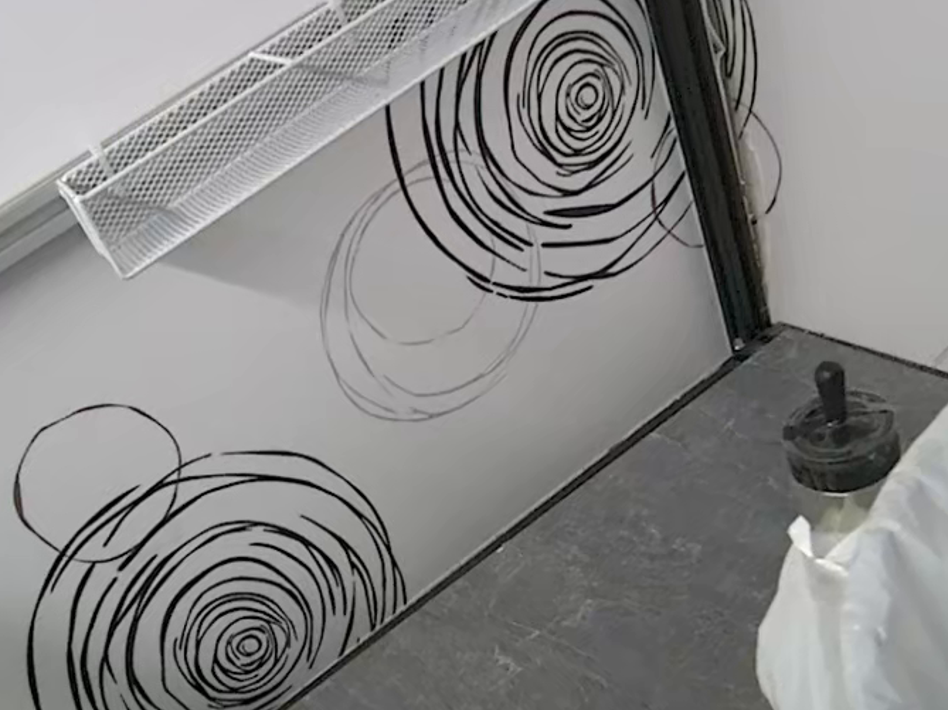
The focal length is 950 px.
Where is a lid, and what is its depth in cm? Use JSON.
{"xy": [842, 438], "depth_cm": 55.5}
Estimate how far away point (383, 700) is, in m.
0.724
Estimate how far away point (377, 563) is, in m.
0.837
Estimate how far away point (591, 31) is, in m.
0.752
